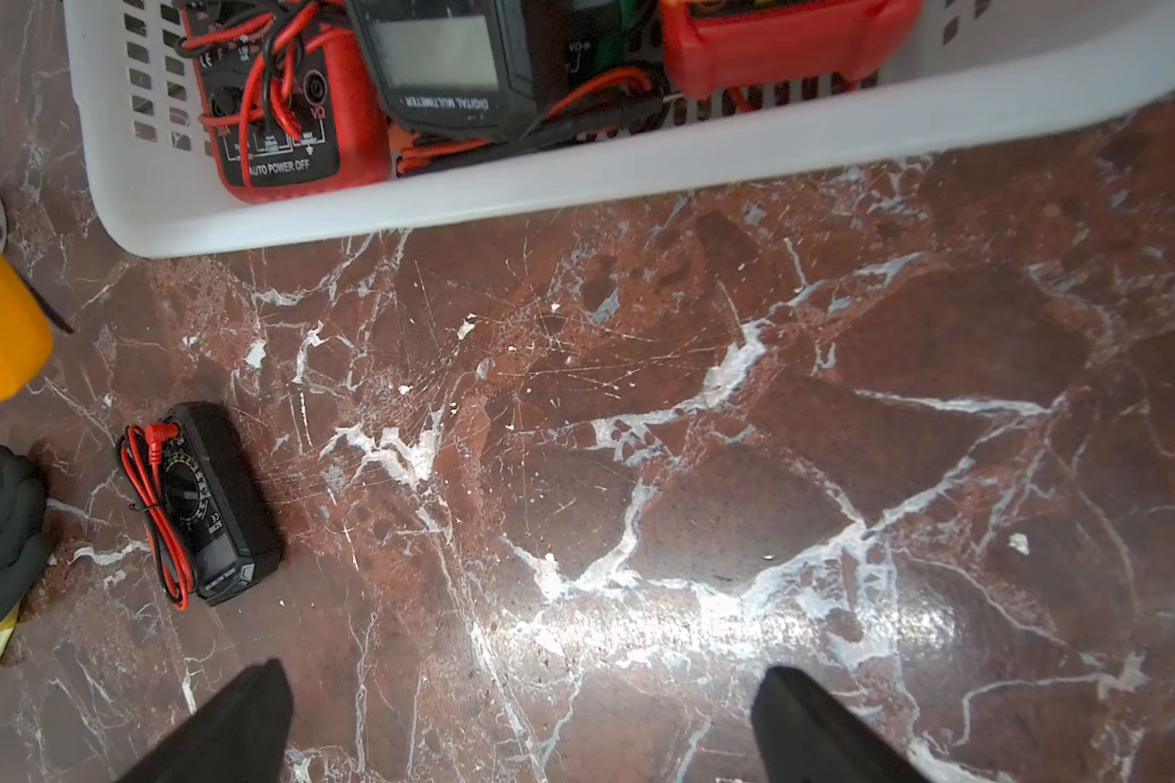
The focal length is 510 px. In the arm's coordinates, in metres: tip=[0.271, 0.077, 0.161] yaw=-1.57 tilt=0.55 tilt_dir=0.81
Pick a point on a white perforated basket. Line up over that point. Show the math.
White perforated basket: at (1069, 1)
Going straight down, the gripper lands at: (658, 483)
Gap right in the picture ~ 0.100 m
Gap up in the picture ~ 0.134 m
Picture right, in the arm's axes = (cos(yaw), sin(yaw)) = (cos(-1.57), sin(-1.57)) = (0.001, -1.000)
Picture up, in the arm's axes = (-sin(yaw), cos(yaw)) = (1.000, 0.001)
Move = gap right * picture right + gap up * picture up = 0.100 * (0.001, -1.000) + 0.134 * (1.000, 0.001) = (0.134, -0.100) m
New position = tip + move = (0.271, 0.077) + (0.134, -0.100) = (0.405, -0.023) m
Length of the move = sqrt(0.134**2 + (-0.100)**2) = 0.167 m
Lined up before moving (within 0.02 m)? 0.167 >= 0.02, so no
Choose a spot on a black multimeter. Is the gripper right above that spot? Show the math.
Black multimeter: at (452, 7)
Going straight down, the gripper lands at: (658, 483)
Gap right in the picture ~ -0.042 m
Gap up in the picture ~ 0.146 m
Picture right, in the arm's axes = (cos(yaw), sin(yaw)) = (cos(-1.57), sin(-1.57)) = (0.001, -1.000)
Picture up, in the arm's axes = (-sin(yaw), cos(yaw)) = (1.000, 0.001)
Move = gap right * picture right + gap up * picture up = -0.042 * (0.001, -1.000) + 0.146 * (1.000, 0.001) = (0.146, 0.042) m
New position = tip + move = (0.271, 0.077) + (0.146, 0.042) = (0.417, 0.119) m
Length of the move = sqrt(0.146**2 + 0.042**2) = 0.152 m
Lined up (within 0.02 m)? 0.152 >= 0.02, so no
